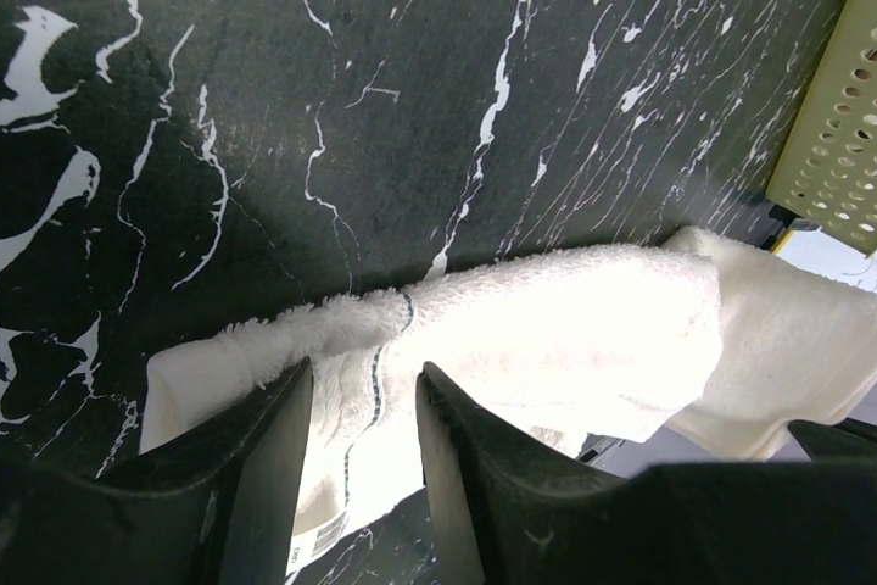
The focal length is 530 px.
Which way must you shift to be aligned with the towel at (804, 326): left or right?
That's right.
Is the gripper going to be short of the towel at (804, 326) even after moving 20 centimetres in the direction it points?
nope
